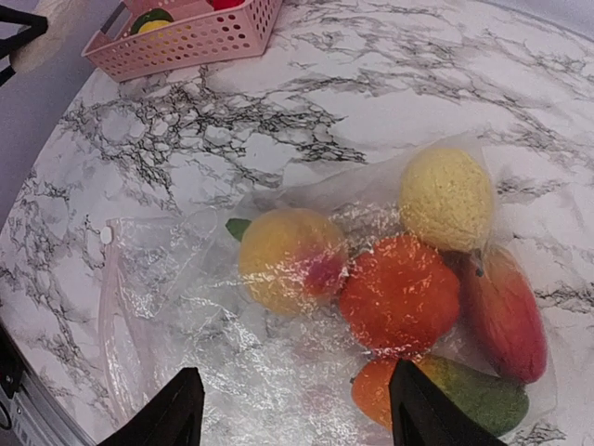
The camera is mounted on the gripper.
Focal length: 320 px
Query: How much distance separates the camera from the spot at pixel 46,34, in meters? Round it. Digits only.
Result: 0.21
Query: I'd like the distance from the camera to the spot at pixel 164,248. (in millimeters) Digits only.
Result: 303
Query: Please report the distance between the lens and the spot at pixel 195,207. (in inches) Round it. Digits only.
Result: 12
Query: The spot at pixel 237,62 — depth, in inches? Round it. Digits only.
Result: 15
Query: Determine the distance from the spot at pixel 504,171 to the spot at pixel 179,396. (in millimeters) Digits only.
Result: 296
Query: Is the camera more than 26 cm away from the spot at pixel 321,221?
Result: no
